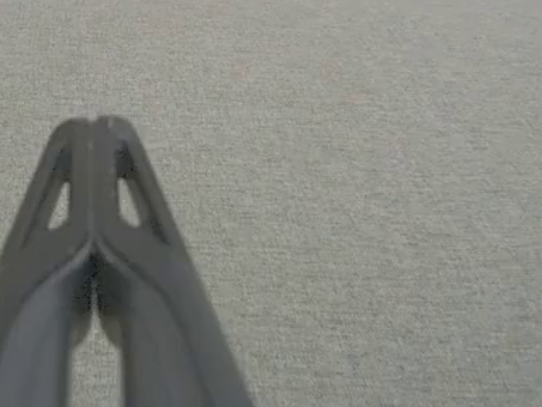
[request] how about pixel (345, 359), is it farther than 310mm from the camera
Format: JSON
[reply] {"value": false}
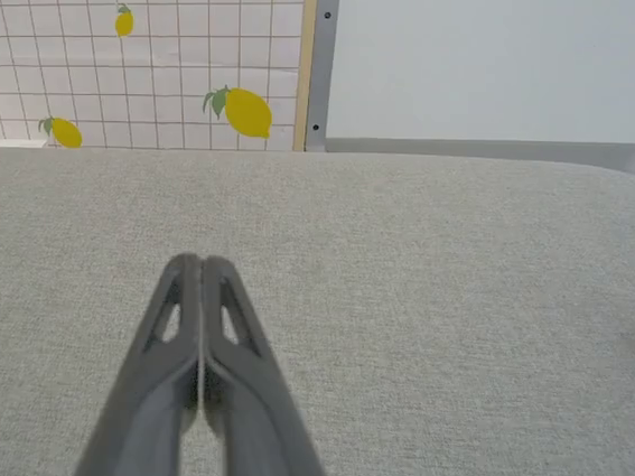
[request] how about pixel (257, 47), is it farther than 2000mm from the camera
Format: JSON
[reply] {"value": false}
